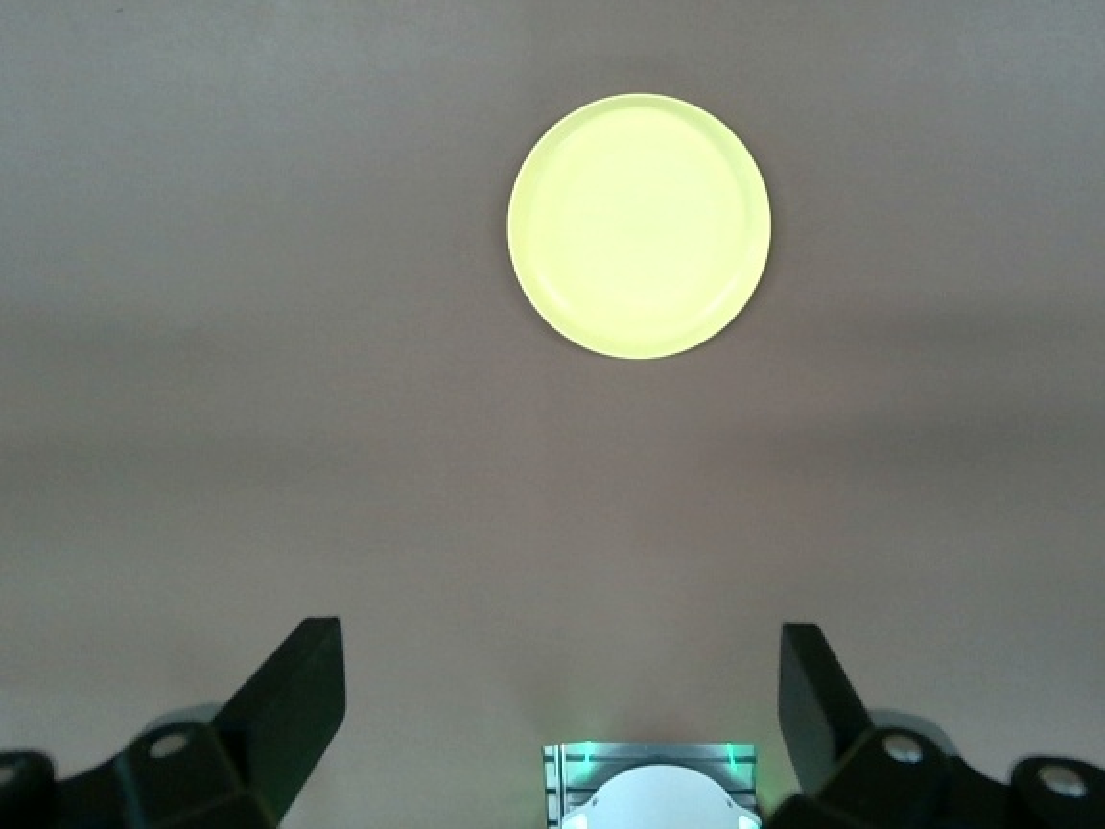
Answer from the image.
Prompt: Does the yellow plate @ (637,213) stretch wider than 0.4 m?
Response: No

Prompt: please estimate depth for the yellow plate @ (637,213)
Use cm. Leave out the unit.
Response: 52.9

